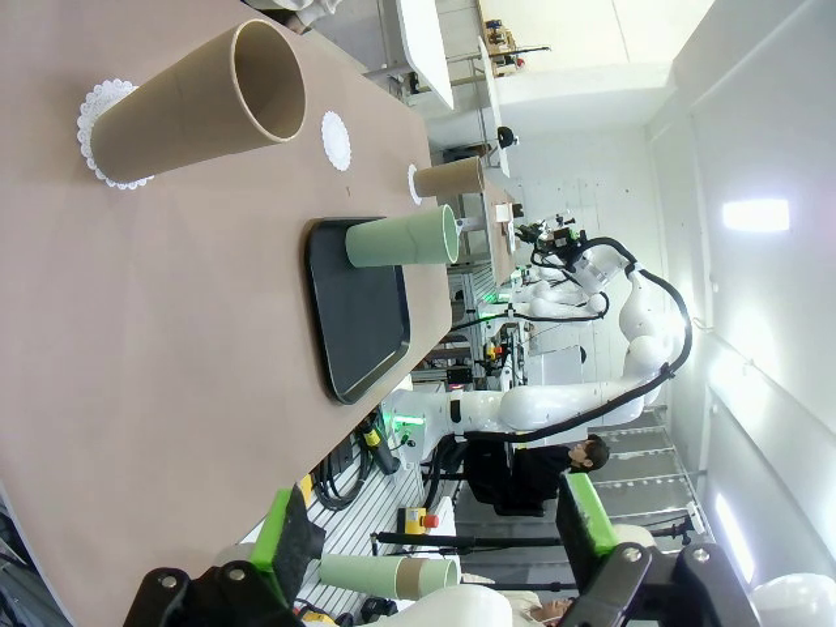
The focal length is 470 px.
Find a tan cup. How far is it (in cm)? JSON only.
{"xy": [230, 98], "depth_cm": 23.6}
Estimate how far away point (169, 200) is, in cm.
37.3
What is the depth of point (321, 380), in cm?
61.1
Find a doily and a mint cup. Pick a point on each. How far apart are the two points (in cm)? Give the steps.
Doily: at (335, 133), depth ≈ 69.7 cm
Mint cup: at (422, 238), depth ≈ 65.4 cm
Gap in the image plane ≈ 22.4 cm
Depth gap = 69.7 - 65.4 = 4.3 cm
Straight-line distance = √(gap in the image plane² + depth gap²) = √(22.4² + 4.3²) = 22.8 cm
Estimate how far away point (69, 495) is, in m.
0.251
